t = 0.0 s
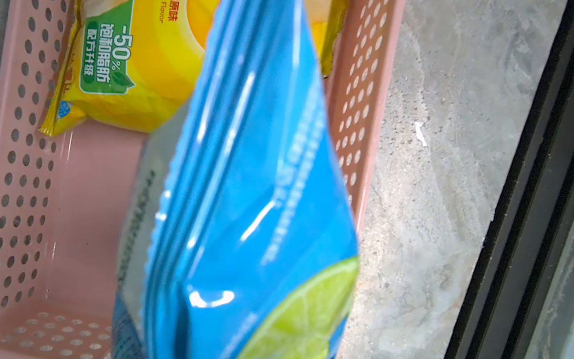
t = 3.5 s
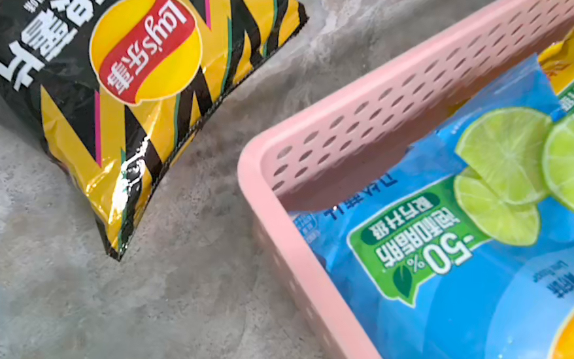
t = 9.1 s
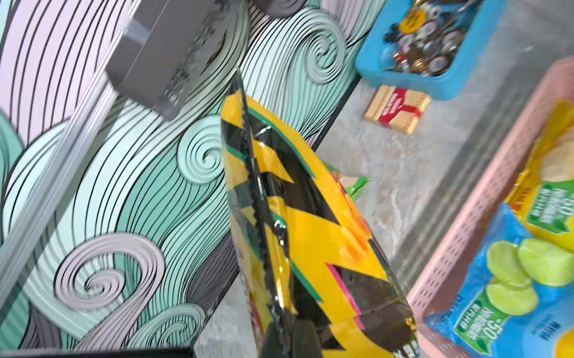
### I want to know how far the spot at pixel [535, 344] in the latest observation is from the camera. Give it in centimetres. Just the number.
26.4

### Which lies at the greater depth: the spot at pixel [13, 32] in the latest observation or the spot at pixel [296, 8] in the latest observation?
spot at pixel [296, 8] in the latest observation

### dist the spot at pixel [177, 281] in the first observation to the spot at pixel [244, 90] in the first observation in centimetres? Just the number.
4.0

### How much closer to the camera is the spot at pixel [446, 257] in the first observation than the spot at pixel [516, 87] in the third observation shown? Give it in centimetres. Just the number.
7.9

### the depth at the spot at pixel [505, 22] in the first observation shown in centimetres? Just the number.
34.5

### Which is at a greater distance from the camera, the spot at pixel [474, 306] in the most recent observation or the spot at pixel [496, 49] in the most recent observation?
spot at pixel [496, 49] in the most recent observation

